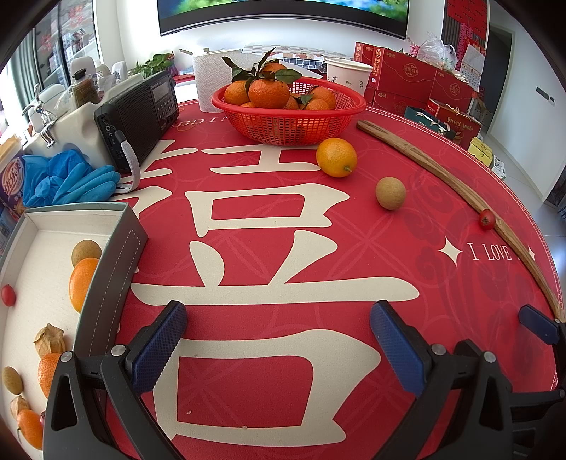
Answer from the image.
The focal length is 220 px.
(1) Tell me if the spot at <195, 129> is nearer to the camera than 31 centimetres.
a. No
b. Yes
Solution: b
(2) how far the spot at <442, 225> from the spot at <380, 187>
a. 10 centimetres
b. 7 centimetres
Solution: b
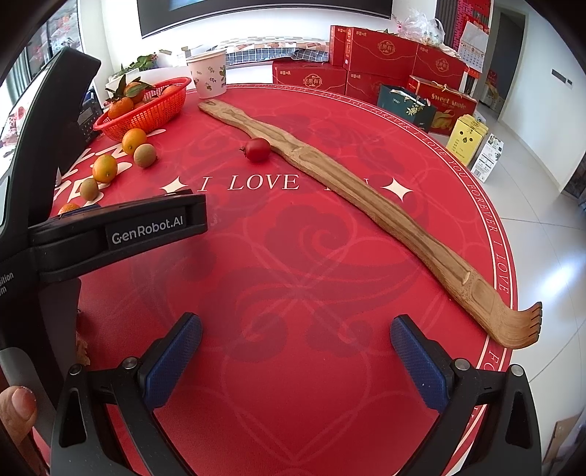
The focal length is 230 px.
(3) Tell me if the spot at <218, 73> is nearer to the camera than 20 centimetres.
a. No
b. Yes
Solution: a
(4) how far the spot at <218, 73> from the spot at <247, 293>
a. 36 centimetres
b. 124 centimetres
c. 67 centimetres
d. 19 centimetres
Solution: a
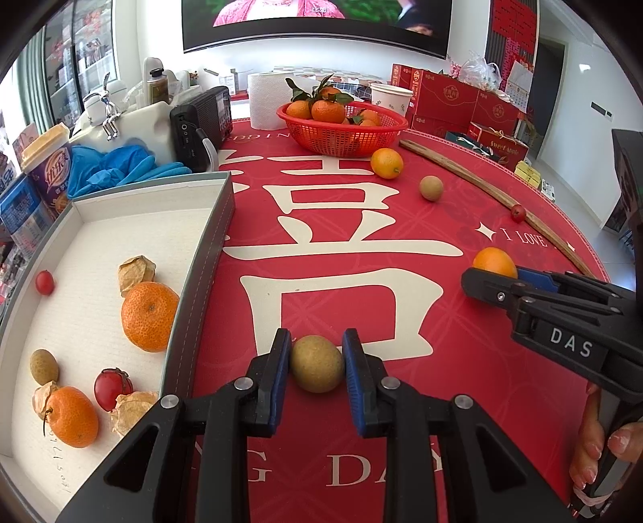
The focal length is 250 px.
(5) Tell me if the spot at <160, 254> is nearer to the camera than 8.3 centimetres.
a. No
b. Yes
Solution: a
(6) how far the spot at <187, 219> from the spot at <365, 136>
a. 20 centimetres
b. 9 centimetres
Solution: a
